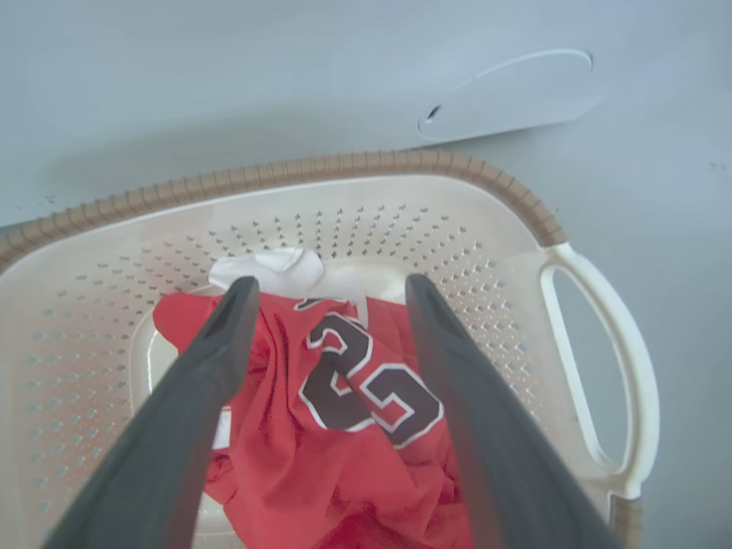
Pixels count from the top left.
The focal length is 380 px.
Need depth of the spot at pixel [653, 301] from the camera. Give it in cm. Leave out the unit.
35.6
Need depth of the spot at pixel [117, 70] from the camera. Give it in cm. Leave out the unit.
14.6
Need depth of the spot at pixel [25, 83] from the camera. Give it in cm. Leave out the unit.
14.0
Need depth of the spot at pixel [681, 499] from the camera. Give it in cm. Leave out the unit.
32.9
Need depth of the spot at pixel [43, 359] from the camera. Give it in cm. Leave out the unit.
18.1
